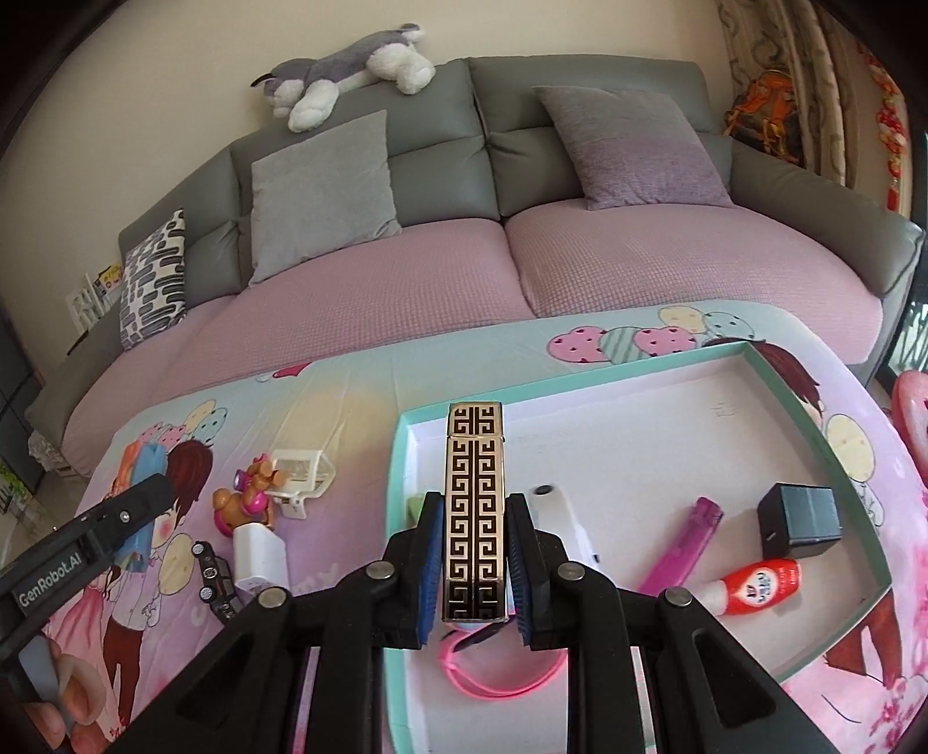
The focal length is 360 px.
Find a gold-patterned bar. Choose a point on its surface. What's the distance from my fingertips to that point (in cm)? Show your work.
Where the fingertips would meet: pixel (473, 508), depth ~ 12.9 cm
Gold-patterned bar: pixel (475, 496), depth ~ 11.4 cm
Ahead = object depth - fingertip depth = 11.4 - 12.9 = -1.5 cm
Right of the fingertips ~ 0.1 cm
Down from the fingertips ~ -0.8 cm
Straight-line distance = sqrt(ahead**2 + right**2 + down**2) = sqrt((-1.5)**2 + 0.1**2 + (-0.8)**2) = 1.7 cm
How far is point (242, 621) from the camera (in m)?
0.06
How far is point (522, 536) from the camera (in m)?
0.09
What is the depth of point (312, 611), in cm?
6.8
